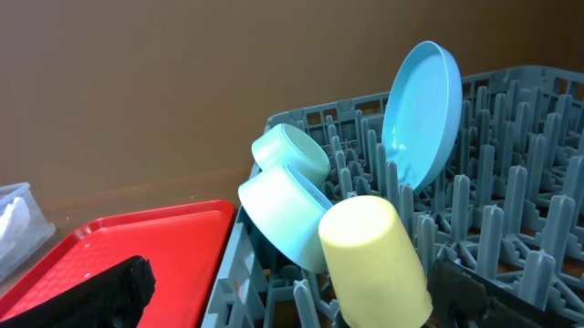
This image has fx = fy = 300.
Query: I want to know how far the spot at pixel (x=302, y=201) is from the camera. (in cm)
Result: Approximately 24.9 centimeters
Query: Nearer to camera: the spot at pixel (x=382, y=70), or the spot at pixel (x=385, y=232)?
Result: The spot at pixel (x=385, y=232)
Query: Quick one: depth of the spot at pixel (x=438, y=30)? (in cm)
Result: Approximately 51.9 centimeters
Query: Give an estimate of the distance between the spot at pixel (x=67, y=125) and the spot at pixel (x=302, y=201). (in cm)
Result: Approximately 61.0 centimeters
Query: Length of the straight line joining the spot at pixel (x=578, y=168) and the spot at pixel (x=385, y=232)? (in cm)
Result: Approximately 21.8 centimeters
